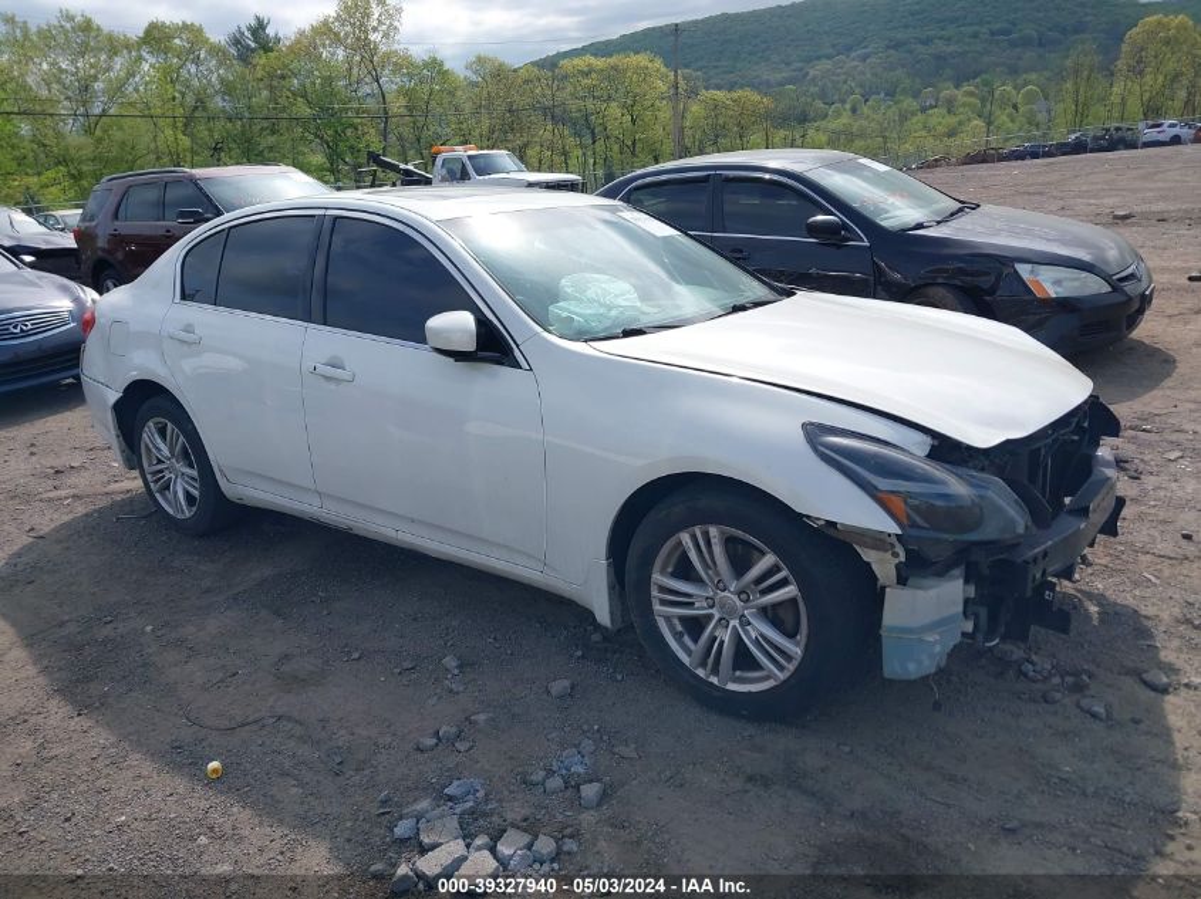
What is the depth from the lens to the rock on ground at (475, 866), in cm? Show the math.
Opposite edges: (454, 874), (502, 869)
Real size across the line of sight ≈ 13.1 cm
Apparent size = √((502 − 454)² + (874 − 869)²) = 48 px
Focal length ≈ 1000 px
Distance from the camera = focal length × real size ÷ apparent size = 1000 × 13.1 ÷ 48 = 272.9 cm
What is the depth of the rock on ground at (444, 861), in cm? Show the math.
Opposite edges: (417, 876), (467, 849)
Real size across the line of sight ≈ 15.8 cm
Apparent size = √((467 − 417)² + (876 − 849)²) = 57 px
Distance from the camera = focal length × real size ÷ apparent size = 1000 × 15.8 ÷ 57 = 277.2 cm
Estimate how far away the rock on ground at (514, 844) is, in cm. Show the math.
Opposite edges: (524, 831), (499, 861)
Real size across the line of sight ≈ 11.0 cm
Apparent size = √((524 − 499)² + (861 − 831)²) = 39 px
Distance from the camera = focal length × real size ÷ apparent size = 1000 × 11.0 ÷ 39 = 282.1 cm
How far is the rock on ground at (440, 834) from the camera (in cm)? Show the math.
Opposite edges: (417, 837), (460, 826)
Real size across the line of sight ≈ 12.8 cm
Apparent size = √((460 − 417)² + (837 − 826)²) = 44 px
Distance from the camera = focal length × real size ÷ apparent size = 1000 × 12.8 ÷ 44 = 290.9 cm
